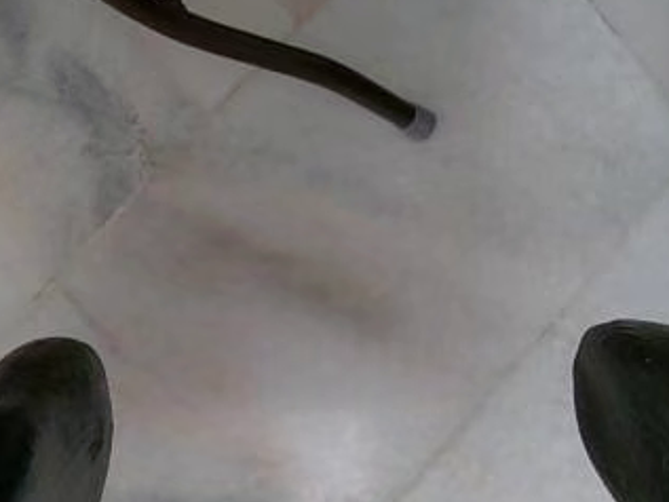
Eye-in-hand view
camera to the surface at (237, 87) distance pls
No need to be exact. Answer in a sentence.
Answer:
Along the camera's viewing axis, the surface at (237, 87) is 28 inches out.
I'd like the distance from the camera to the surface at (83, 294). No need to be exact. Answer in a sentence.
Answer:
The distance between the lens and the surface at (83, 294) is 26 inches.
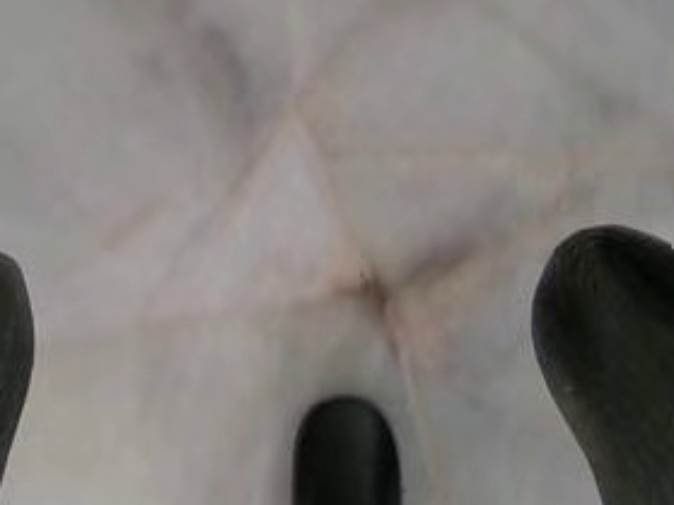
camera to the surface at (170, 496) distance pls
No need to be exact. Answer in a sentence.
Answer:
Along the camera's viewing axis, the surface at (170, 496) is 26 inches out.
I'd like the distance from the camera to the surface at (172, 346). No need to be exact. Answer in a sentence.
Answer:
The distance between the lens and the surface at (172, 346) is 26 inches.
